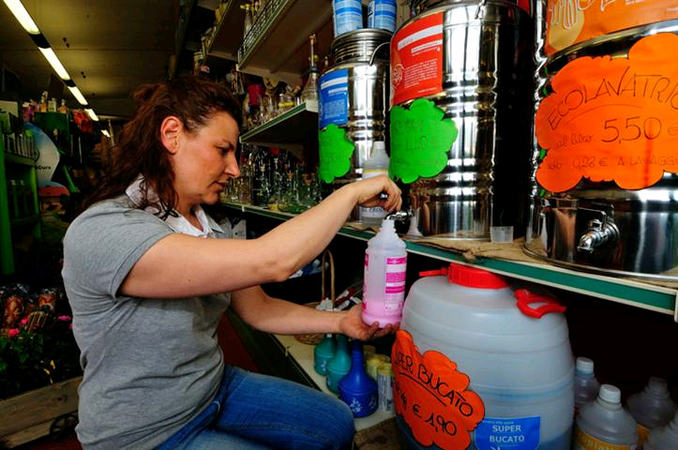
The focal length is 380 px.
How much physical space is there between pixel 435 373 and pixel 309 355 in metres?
0.97

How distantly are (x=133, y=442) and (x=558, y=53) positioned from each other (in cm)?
121

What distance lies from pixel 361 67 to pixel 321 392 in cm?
106

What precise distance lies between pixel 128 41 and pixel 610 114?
27.8ft

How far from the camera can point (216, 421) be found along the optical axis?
3.74ft

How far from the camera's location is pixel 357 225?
1.16 metres

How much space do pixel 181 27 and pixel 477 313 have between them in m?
4.89

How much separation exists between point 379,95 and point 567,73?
0.71 metres

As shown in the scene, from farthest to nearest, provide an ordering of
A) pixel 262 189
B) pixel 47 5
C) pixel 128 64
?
pixel 128 64
pixel 47 5
pixel 262 189

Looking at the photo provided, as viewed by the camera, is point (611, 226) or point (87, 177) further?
point (87, 177)

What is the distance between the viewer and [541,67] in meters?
0.61

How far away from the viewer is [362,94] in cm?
118

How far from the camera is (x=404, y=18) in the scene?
150cm

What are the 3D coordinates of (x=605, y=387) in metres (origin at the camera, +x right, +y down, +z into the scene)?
(0.49, 0.30, 0.68)

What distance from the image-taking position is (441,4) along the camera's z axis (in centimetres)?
78

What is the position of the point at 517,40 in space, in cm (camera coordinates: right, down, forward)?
(37, -39, 79)

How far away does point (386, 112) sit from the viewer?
3.97ft

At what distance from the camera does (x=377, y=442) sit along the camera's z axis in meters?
1.00

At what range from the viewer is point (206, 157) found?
3.41ft

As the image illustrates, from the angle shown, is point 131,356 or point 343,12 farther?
point 343,12

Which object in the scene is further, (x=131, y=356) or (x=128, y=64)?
(x=128, y=64)

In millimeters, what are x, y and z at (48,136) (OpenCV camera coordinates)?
(-3521, -1073, 4543)

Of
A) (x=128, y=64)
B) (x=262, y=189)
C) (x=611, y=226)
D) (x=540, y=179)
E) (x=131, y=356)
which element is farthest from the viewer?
(x=128, y=64)
